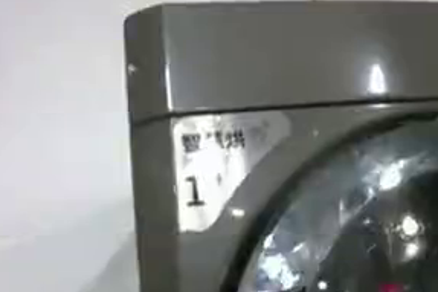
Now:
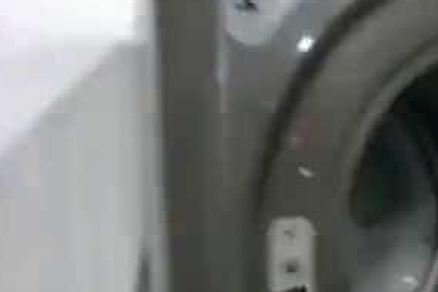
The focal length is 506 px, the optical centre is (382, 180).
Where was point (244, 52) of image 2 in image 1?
[196, 235]
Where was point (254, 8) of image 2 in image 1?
[201, 202]
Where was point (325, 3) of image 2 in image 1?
[262, 184]
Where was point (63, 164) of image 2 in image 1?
out of view
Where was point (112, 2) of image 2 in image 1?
hidden
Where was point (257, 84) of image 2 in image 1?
[207, 259]
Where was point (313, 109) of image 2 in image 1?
[256, 269]
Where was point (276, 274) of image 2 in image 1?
out of view
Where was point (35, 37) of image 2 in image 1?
[100, 200]
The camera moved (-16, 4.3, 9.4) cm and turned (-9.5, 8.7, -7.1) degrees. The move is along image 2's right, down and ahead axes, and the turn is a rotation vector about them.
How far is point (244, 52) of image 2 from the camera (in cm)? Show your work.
Match in image 1: (196, 235)
Lens distortion: small
Without the rotation = (196, 235) rotated by (9.5, -8.7, 7.1) degrees = (102, 122)
Shift in x = 102 - 244 = -142 px
Pixels from centre = 102 - 382 = -280 px
Depth = (focal length · move right - pixels from centre · move ahead) / shift = (506 · (-16) - (-280) · 9.4) / (-142) = (-8096 - (-2632)) / (-142) = -5464 / (-142) = 38.5 cm
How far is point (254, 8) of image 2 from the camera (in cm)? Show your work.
Match in image 1: (201, 202)
Lens distortion: small
Without the rotation = (201, 202) rotated by (9.5, -8.7, 7.1) degrees = (110, 87)
Shift in x = 110 - 254 = -144 px
Pixels from centre = 110 - 382 = -272 px
Depth = (focal length · move right - pixels from centre · move ahead) / shift = (506 · (-16) - (-272) · 9.4) / (-144) = (-8096 - (-2556.8)) / (-144) = -5539.2 / (-144) = 38.5 cm
